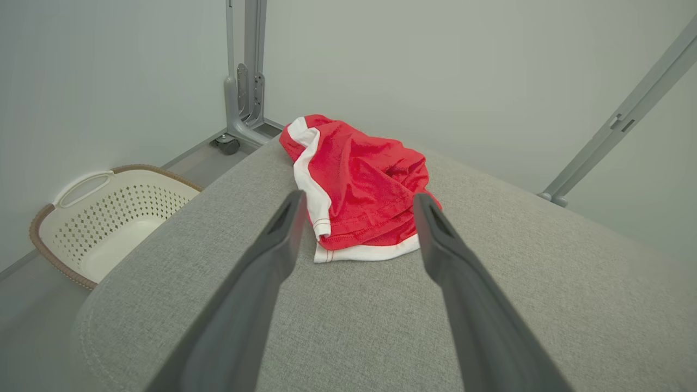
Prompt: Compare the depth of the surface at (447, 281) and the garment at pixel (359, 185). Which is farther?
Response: The garment at pixel (359, 185).

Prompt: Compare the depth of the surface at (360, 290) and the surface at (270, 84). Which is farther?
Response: The surface at (270, 84).

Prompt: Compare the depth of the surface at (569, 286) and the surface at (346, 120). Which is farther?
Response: The surface at (346, 120).

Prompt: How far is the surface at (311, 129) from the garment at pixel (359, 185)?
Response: 10.4 centimeters.

